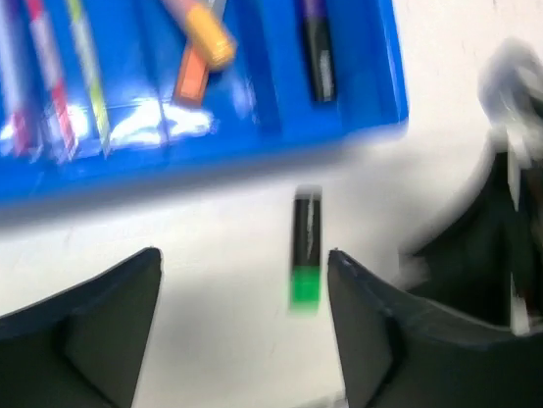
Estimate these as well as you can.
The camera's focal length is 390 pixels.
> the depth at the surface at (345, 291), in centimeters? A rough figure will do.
12 centimeters.
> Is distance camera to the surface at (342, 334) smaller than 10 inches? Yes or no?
yes
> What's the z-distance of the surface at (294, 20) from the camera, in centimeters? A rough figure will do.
The camera is 34 centimeters from the surface at (294, 20).
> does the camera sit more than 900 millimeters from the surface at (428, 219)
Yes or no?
no
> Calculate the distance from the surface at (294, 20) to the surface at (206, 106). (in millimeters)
Estimated: 111 millimeters.
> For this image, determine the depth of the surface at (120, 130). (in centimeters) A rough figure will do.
30 centimeters.
